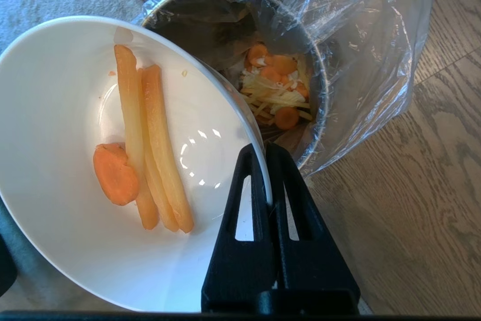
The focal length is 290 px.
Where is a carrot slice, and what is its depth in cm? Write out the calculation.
Position in the image: (160, 138)
Endpoints: (147, 68), (182, 229)
Size in pixels = sqrt((182 - 147)^2 + (229 - 68)^2) = 165 px
Real size: about 8.0 cm
Distance = focal length * real size / size in pixels = 290 * 8.0 / 165 = 14.1 cm
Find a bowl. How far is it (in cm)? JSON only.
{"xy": [53, 108], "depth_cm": 12.6}
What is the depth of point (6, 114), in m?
0.111
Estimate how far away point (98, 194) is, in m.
0.150
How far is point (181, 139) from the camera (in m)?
0.141
